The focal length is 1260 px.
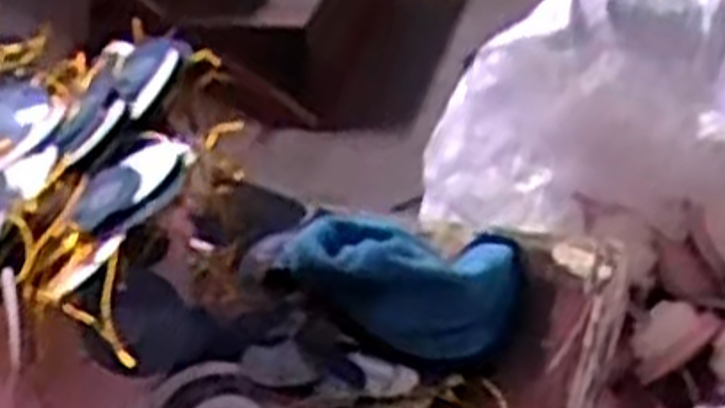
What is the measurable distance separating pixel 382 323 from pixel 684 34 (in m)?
0.310

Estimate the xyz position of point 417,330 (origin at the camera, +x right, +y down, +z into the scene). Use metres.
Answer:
(0.031, 0.071, 0.702)

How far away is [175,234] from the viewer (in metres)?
0.634

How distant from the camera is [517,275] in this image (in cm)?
74.1

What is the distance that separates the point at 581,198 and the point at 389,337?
26.7 cm

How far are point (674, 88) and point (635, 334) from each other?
19.8 cm

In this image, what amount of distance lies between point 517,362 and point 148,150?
0.243 meters

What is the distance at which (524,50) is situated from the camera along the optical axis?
2.905 ft

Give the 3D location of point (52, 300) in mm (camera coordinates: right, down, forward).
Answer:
(-143, 45, 583)

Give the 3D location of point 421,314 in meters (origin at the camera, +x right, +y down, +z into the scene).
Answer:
(0.033, 0.062, 0.701)

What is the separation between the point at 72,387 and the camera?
0.626m

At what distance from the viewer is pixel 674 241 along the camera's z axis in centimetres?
95.9

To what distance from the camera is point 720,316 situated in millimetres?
947

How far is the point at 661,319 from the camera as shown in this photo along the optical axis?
93.6 centimetres

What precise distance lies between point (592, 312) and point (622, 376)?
0.900 ft

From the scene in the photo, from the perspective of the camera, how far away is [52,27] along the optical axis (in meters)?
2.348

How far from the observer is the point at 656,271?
97.5 centimetres
